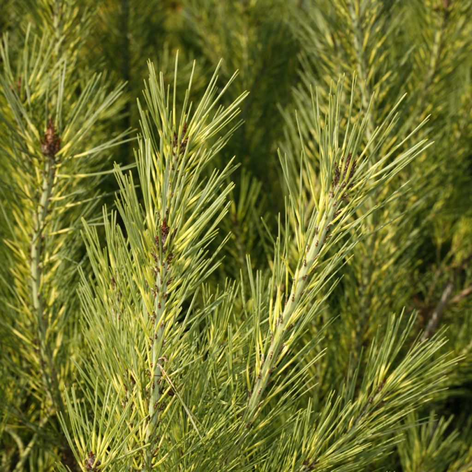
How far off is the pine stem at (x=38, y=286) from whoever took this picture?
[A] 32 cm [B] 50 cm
B
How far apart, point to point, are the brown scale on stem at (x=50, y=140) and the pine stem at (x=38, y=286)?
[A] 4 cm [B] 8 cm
B
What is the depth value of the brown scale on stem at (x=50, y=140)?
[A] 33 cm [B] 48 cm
B
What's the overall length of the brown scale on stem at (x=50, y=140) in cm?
2 cm.
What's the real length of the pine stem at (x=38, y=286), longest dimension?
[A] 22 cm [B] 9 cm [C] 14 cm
C
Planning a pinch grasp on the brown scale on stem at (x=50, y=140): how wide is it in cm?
1 cm.
